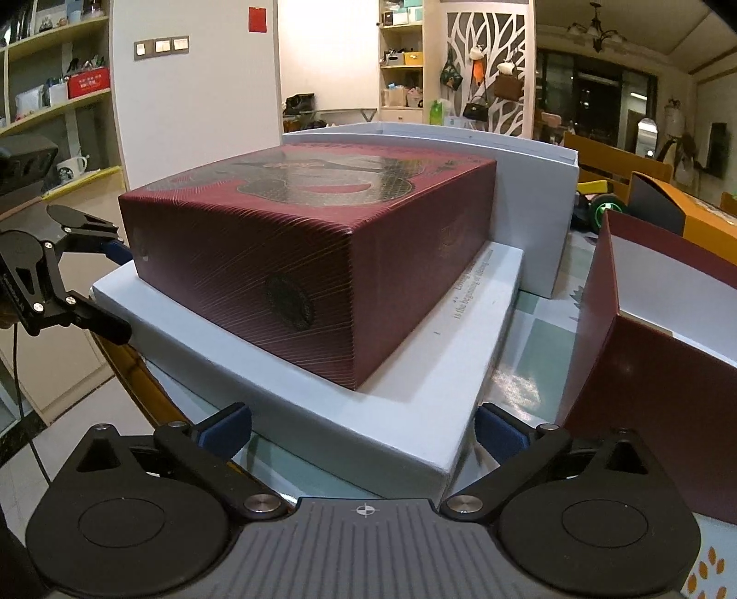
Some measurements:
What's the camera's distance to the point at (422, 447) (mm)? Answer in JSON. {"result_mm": 101}
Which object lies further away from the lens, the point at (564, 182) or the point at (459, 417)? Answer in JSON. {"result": "point at (564, 182)"}
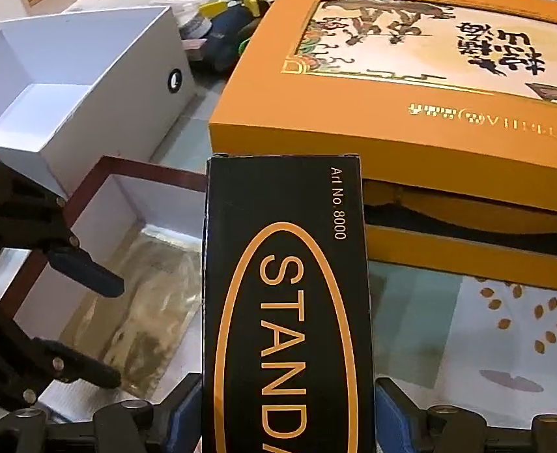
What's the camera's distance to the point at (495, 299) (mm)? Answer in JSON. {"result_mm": 320}
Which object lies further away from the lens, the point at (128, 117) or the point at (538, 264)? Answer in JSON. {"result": "point at (128, 117)"}
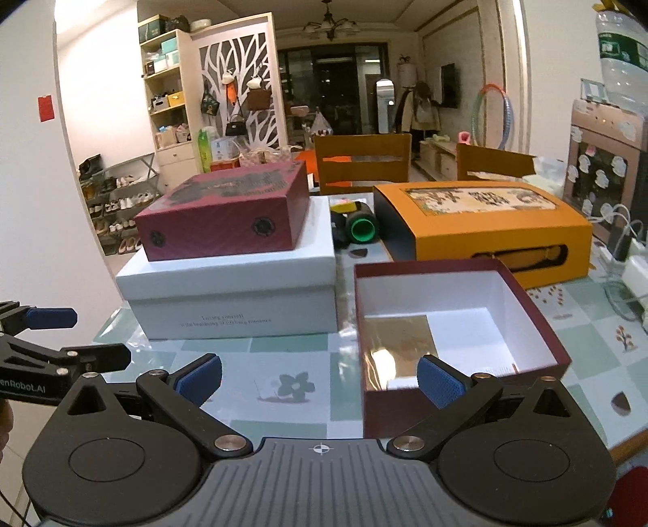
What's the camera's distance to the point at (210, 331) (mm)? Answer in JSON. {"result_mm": 386}
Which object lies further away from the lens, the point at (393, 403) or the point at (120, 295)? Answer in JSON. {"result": "point at (120, 295)"}
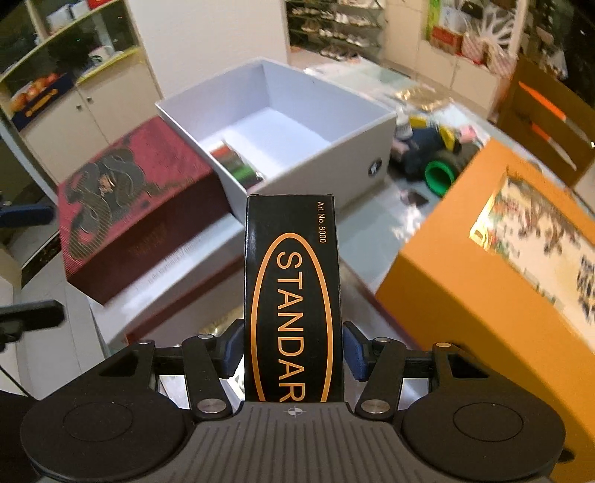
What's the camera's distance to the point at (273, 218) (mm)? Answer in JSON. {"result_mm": 146}
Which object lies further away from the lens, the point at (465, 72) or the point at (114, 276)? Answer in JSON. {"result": "point at (465, 72)"}
